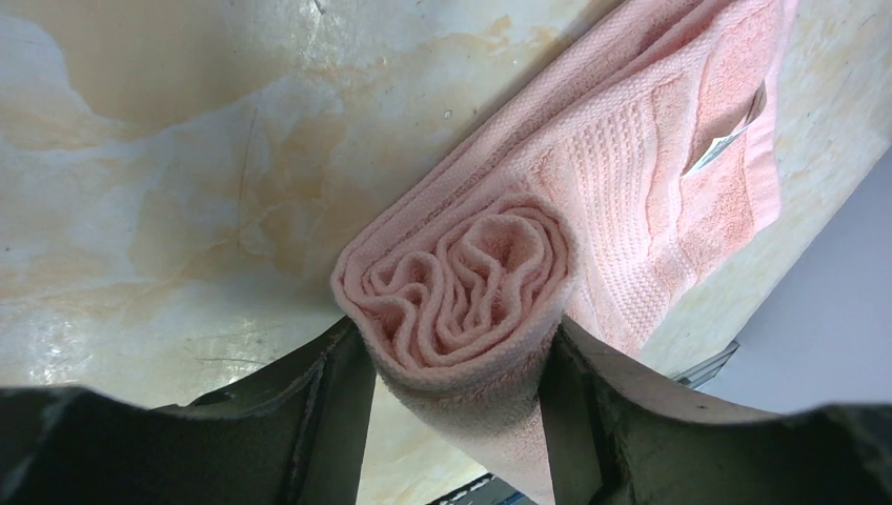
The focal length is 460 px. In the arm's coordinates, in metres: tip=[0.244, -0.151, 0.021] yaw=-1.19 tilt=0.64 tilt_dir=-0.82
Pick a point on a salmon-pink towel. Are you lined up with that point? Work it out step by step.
Salmon-pink towel: pixel (464, 284)
Spot straight below the gripper: (453, 311)
Error right in the image ≈ -0.004 m
Error up in the image ≈ 0.021 m
Image right, in the arm's axes = (cos(yaw), sin(yaw)) = (cos(-1.19), sin(-1.19)) = (0.372, -0.928)
Image up, in the arm's axes = (-sin(yaw), cos(yaw)) = (0.928, 0.372)
Move = error right × image right + error up × image up = -0.004 × (0.372, -0.928) + 0.021 × (0.928, 0.372) = (0.018, 0.012) m
Target = tip + move = (0.244, -0.151) + (0.018, 0.012) = (0.262, -0.139) m
Length of the move = √(0.018² + 0.012²) = 0.022 m
Lined up (within 0.02 m)? 0.022 ≥ 0.02, so no
